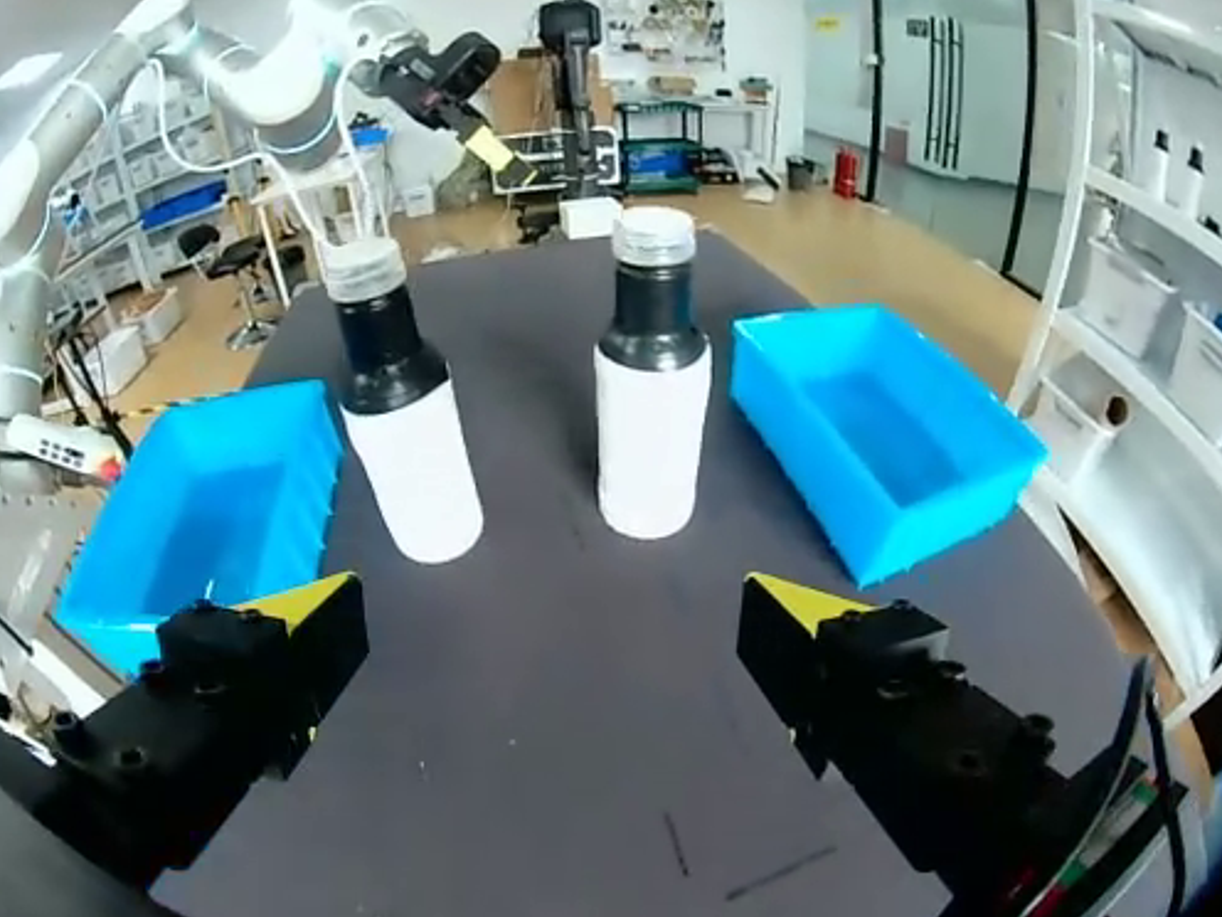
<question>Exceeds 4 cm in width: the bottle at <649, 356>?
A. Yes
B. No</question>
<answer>A</answer>
